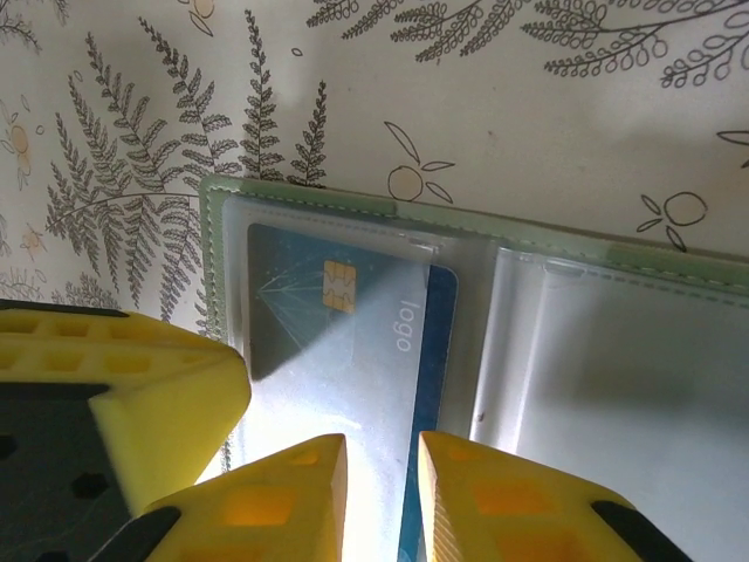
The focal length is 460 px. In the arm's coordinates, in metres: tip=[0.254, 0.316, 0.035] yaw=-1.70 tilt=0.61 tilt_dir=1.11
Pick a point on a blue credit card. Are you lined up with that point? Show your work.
Blue credit card: at (339, 341)
Spot straight below the gripper: (416, 422)
Offset right in the picture: about -0.021 m
Offset up in the picture: about 0.016 m
Picture right, in the arm's axes = (cos(yaw), sin(yaw)) = (cos(-1.70), sin(-1.70)) = (-0.129, -0.992)
Picture up, in the arm's axes = (-sin(yaw), cos(yaw)) = (0.992, -0.129)
Move = offset right * picture right + offset up * picture up = -0.021 * (-0.129, -0.992) + 0.016 * (0.992, -0.129) = (0.019, 0.019) m
New position = tip + move = (0.254, 0.316) + (0.019, 0.019) = (0.273, 0.335) m
Length of the move = sqrt(0.019^2 + 0.019^2) = 0.027 m
Lined up (within 0.02 m)? 0.027 >= 0.02, so no
